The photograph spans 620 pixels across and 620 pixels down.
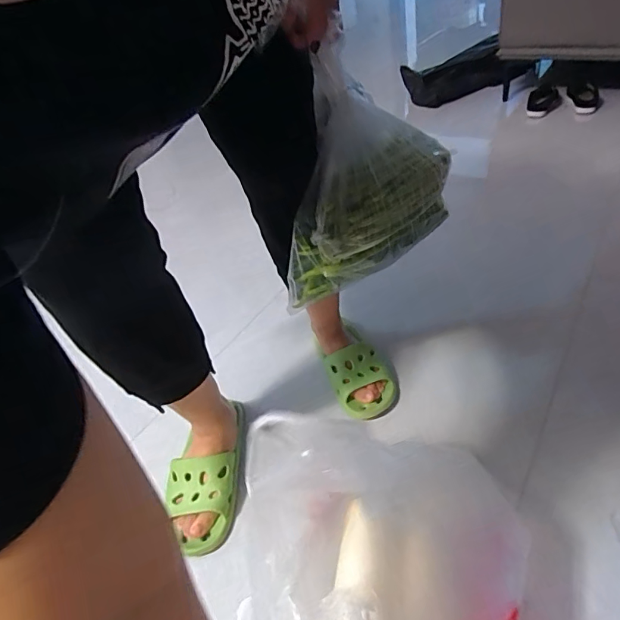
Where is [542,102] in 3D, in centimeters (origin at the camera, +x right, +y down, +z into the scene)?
(87.5, -78.0, 154.5)

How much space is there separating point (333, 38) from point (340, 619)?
610mm

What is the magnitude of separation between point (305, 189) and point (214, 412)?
34.0 cm

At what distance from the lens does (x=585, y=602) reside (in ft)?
1.525

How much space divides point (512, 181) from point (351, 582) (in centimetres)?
152.8

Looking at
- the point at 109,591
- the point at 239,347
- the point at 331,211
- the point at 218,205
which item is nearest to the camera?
the point at 109,591

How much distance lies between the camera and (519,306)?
4.686 feet

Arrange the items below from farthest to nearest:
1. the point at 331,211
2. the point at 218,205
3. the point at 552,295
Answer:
the point at 552,295
the point at 218,205
the point at 331,211

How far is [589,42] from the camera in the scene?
1.455 metres

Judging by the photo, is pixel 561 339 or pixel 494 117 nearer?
pixel 561 339

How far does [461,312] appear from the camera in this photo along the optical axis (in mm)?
1542

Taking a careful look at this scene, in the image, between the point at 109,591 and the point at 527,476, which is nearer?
the point at 109,591

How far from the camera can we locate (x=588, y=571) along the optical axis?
0.484 metres

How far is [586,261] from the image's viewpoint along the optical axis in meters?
1.312

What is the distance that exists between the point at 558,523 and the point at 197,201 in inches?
36.34

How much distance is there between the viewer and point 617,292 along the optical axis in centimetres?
120.0

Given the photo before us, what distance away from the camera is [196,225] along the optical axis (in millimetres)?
1010

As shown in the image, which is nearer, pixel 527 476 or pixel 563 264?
pixel 527 476

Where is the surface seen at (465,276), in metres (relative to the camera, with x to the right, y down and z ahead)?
(0.589, -0.128, 1.575)

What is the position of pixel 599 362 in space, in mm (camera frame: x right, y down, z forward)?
(849, 153, 1167)

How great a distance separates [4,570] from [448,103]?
197.1 cm

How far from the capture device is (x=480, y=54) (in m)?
1.759

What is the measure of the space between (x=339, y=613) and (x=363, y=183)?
46.3 centimetres
